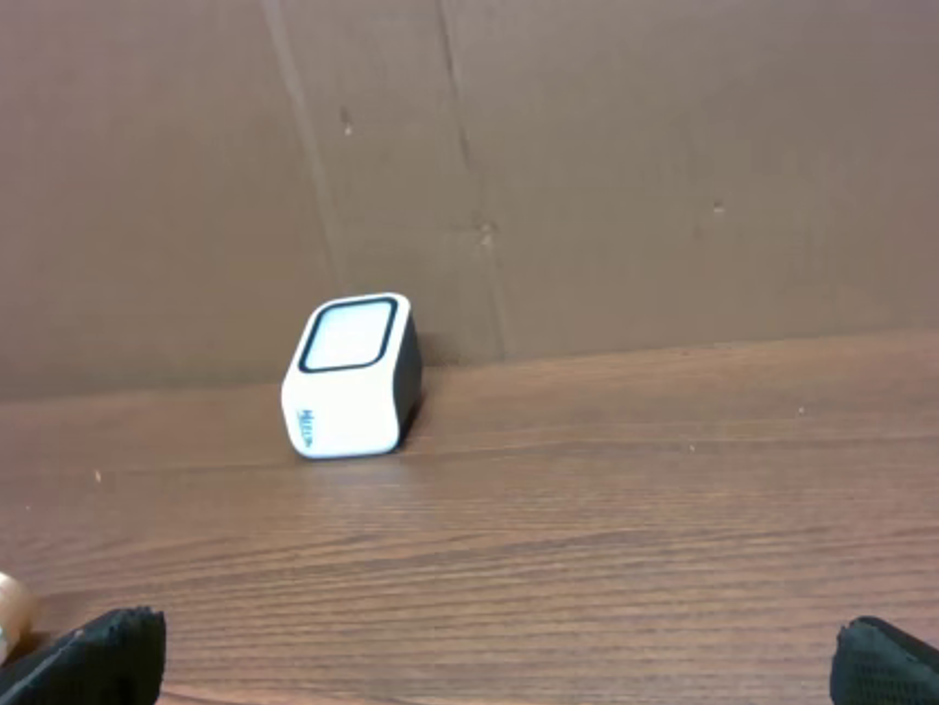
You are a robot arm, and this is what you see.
What's the left-right separation from the fingertips to the white barcode scanner, in meters? Roughly is fine.
0.11m to the left.
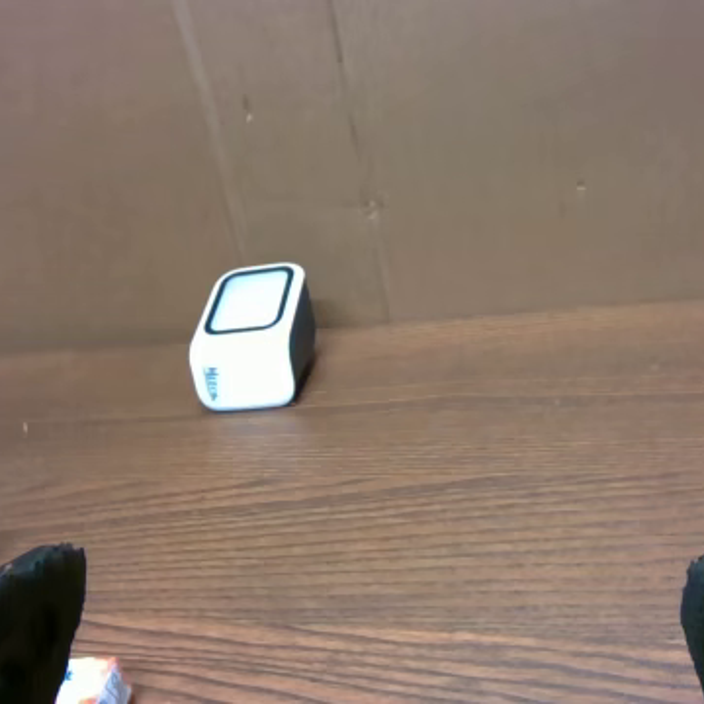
What's the left-right separation from the fingertips to the white barcode scanner, in meters? Roughly is fine.
0.11m to the left.
